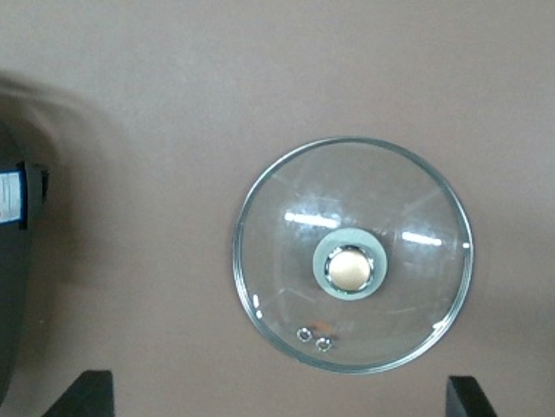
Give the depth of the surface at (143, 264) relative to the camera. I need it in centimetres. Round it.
60 cm
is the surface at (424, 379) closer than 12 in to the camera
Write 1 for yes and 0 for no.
0
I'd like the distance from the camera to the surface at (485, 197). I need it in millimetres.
546 mm
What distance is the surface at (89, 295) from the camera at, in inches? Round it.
24 in
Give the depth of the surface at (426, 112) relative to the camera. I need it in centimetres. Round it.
55 cm
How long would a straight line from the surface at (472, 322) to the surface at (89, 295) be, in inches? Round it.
16 in
